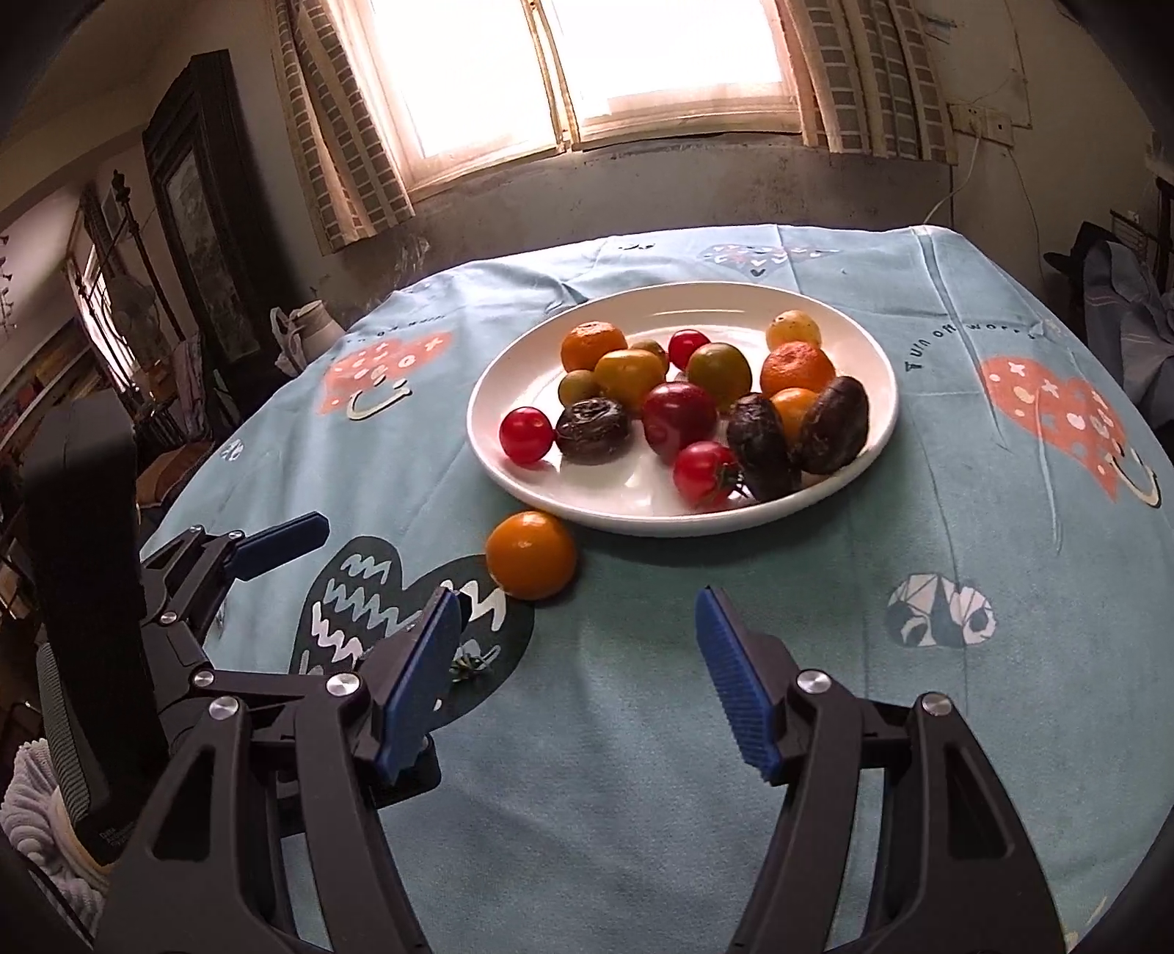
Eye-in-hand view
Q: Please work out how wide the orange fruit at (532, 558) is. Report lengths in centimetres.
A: 3.7 cm
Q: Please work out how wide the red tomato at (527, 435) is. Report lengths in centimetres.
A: 2.9 cm
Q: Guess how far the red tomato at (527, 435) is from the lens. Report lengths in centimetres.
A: 23.7 cm
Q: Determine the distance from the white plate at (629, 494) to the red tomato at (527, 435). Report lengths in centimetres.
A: 6.2 cm
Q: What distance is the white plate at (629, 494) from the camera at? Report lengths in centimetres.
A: 22.4 cm
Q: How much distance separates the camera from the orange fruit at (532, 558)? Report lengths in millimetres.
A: 180 mm
